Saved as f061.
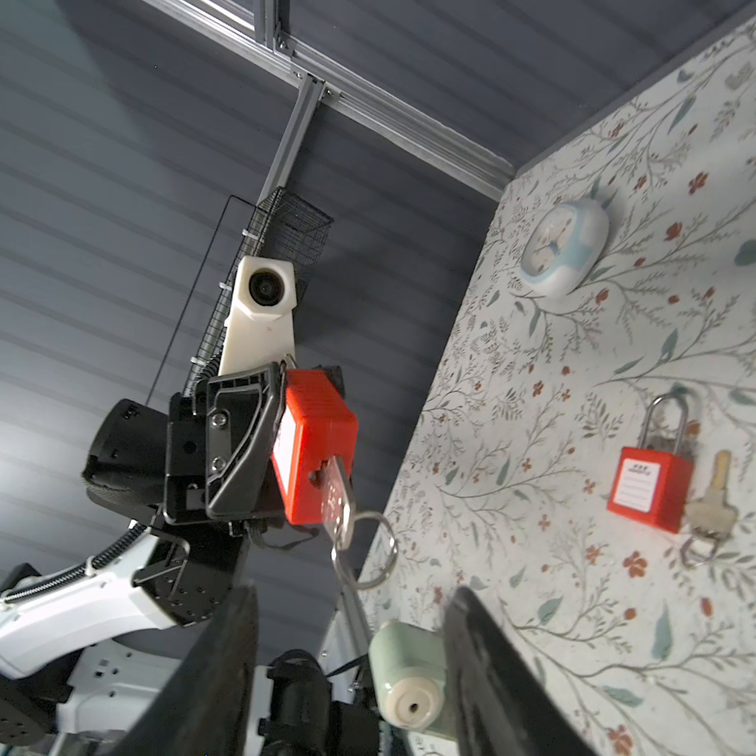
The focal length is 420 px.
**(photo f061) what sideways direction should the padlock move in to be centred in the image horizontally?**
Left.

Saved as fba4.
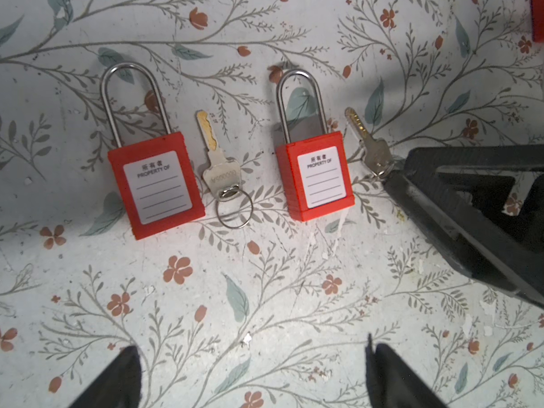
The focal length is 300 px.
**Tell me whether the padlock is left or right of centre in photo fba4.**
Left.

